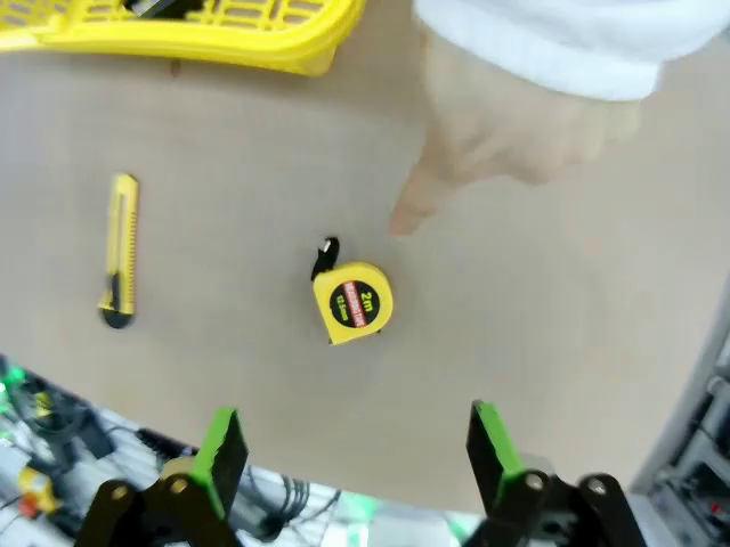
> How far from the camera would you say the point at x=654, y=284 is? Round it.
0.31 m.
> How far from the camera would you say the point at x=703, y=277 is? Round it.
0.29 m.
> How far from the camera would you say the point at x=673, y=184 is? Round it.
0.28 m.
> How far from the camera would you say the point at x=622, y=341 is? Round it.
0.33 m.
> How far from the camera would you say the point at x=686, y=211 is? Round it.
0.28 m.
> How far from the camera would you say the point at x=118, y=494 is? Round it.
0.08 m.
